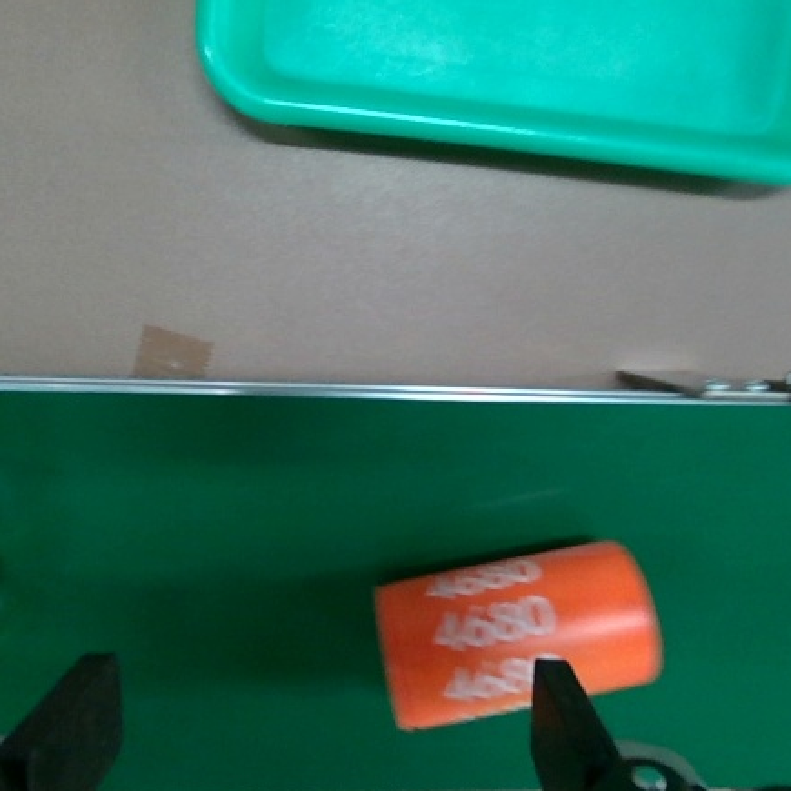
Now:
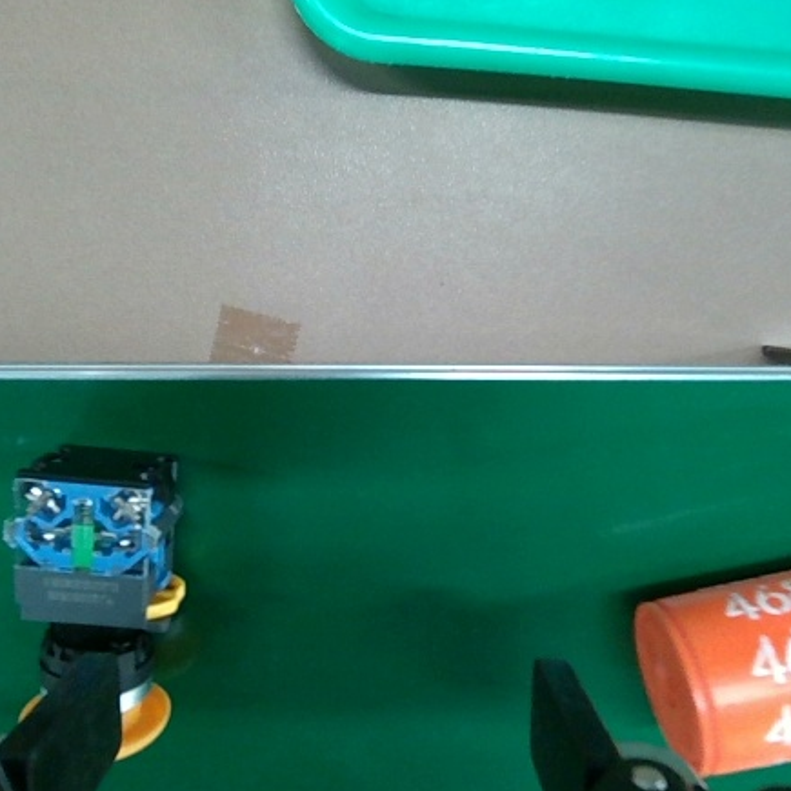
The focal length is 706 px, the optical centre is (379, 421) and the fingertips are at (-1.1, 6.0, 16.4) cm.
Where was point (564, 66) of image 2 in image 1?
[434, 131]
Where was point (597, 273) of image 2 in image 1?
[472, 305]
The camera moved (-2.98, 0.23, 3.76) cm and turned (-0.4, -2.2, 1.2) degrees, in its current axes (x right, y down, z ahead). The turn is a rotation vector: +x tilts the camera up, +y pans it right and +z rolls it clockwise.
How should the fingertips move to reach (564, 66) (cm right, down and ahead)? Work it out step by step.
Same point in image 1: (434, 131)
Lens distortion: small
Corrected for the turn = (434, 131) rotated by (0.4, 2.2, -1.2) degrees = (455, 123)
Shift in x = 455 − 564 = -109 px
Pixels from centre = 455 − 379 = 76 px
Depth = (focal length × move right − pixels from centre × move ahead) / shift = (706 × (-2.98) − 76 × 3.76) / (-109) = (-2103.88 − 285.76) / (-109) = -2389.64 / (-109) = 21.9 cm
Right of the camera = (x − centre x) × depth / focal length = (564 − 379) × 21.9 / 706 = 5.7 cm
Down from the camera = (y − centre y) × depth / focal length = (66 − 421) × 21.9 / 706 = -11.0 cm
Offset = (right, down, depth) − fingertips = (5.7, -11.0, 21.9) − (-1.1, 6.0, 16.4) = (6.8, -17.0, 5.5) cm
Between the fingers? no
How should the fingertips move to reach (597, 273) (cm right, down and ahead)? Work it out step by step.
Same point in image 1: (472, 305)
Lens distortion: small
Corrected for the turn = (472, 305) rotated by (0.4, 2.2, -1.2) degrees = (497, 297)
Shift in x = 497 − 597 = -100 px
Pixels from centre = 497 − 379 = 118 px
Depth = (focal length × move right − pixels from centre × move ahead) / shift = (706 × (-2.98) − 118 × 3.76) / (-100) = (-2103.88 − 443.68) / (-100) = -2547.56 / (-100) = 25.5 cm
Right of the camera = (x − centre x) × depth / focal length = (597 − 379) × 25.5 / 706 = 7.9 cm
Down from the camera = (y − centre y) × depth / focal length = (273 − 421) × 25.5 / 706 = -5.3 cm
Offset = (right, down, depth) − fingertips = (7.9, -5.3, 25.5) − (-1.1, 6.0, 16.4) = (9.0, -11.3, 9.1) cm
Between the fingers? no
